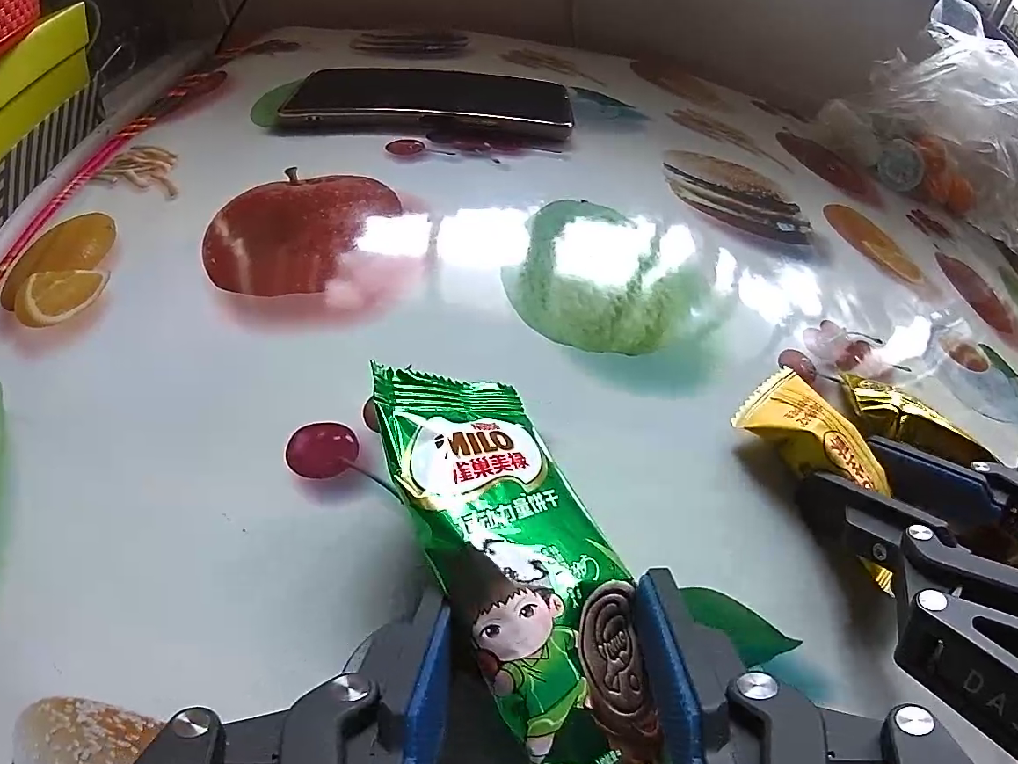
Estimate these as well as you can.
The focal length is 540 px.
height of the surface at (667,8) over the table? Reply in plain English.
Its height is 52 millimeters.
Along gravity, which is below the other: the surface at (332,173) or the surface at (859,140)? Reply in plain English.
The surface at (332,173) is lower.
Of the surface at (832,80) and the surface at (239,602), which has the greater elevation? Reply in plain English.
The surface at (832,80) is higher.
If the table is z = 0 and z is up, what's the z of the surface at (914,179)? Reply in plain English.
It's 18 millimeters up.
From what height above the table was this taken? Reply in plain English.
It's 130 millimeters up.
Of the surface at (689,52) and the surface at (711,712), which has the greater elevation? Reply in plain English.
It's the surface at (711,712).
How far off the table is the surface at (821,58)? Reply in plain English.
It's 61 millimeters up.
